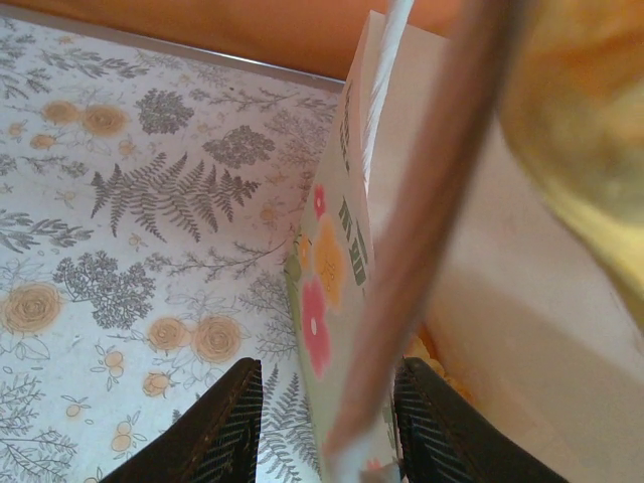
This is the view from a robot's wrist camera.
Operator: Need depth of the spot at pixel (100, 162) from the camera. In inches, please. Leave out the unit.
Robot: 14.8
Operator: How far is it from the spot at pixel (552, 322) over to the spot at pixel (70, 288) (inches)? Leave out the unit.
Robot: 13.6
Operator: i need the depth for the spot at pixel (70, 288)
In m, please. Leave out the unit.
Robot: 0.322
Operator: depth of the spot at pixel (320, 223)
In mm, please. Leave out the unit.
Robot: 241
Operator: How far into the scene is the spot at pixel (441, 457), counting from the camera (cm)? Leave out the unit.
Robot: 6.2
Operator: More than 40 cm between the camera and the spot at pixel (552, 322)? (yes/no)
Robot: no
